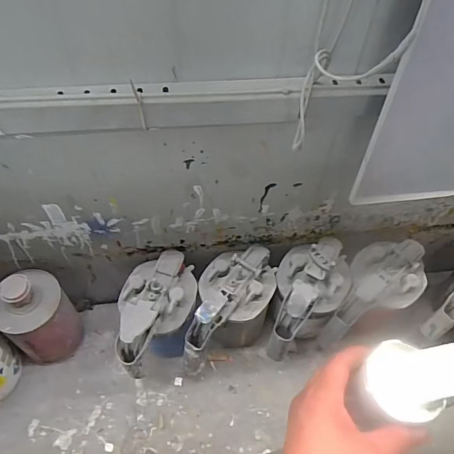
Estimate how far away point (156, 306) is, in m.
0.587
